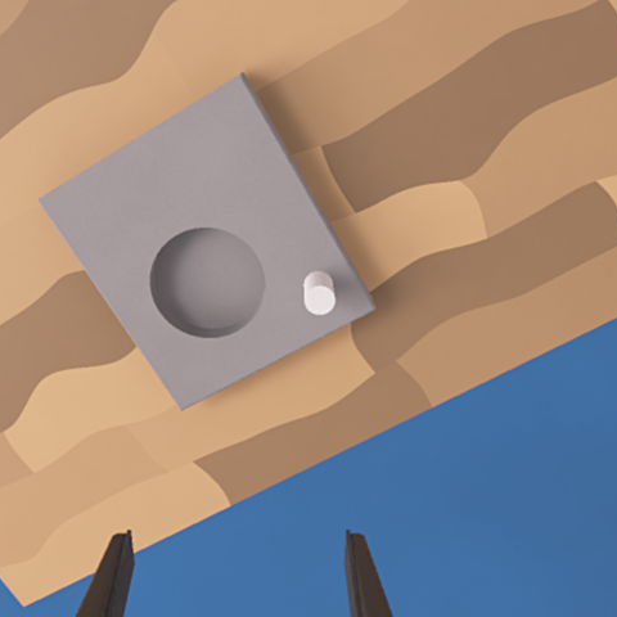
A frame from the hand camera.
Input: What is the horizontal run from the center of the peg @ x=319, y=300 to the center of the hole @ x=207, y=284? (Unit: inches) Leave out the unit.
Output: 1.1
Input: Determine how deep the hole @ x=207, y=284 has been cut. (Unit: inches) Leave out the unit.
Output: 0.3
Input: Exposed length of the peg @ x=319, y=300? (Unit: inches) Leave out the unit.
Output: 0.5
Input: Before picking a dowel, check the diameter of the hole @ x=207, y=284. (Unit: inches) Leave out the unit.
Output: 1.2
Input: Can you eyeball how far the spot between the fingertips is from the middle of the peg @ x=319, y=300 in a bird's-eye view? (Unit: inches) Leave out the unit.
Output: 1.1
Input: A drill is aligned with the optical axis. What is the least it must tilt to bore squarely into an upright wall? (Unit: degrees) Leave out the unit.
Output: 71
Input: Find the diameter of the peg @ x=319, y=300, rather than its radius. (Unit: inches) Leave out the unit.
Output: 0.3
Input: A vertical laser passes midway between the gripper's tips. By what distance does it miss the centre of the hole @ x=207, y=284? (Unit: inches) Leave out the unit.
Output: 1.1
